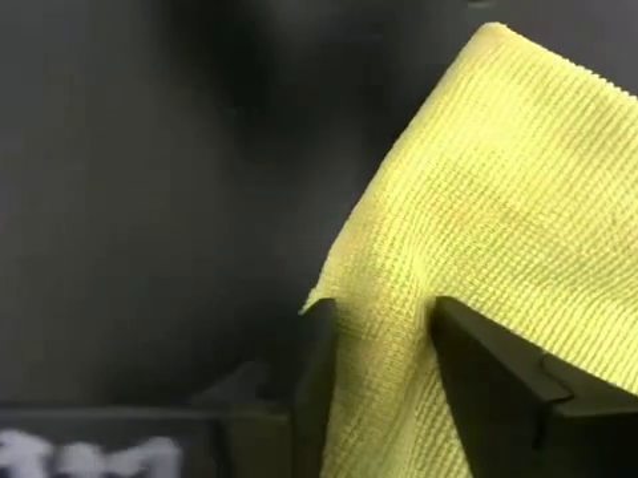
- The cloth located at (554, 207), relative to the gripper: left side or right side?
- Right
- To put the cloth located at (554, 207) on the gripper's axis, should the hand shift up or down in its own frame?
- Up
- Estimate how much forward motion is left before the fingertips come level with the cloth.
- Roughly 1.6 centimeters
